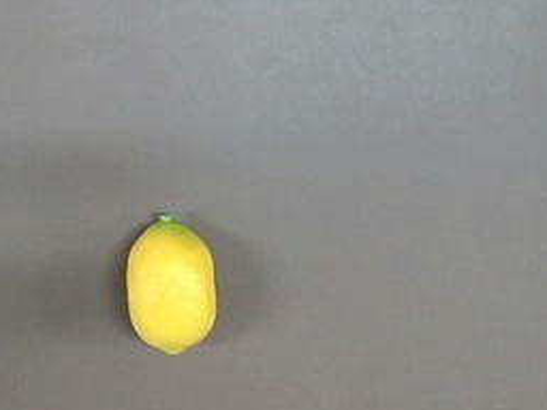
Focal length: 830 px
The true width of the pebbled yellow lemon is 6 cm.
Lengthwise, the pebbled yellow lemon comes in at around 9 cm.
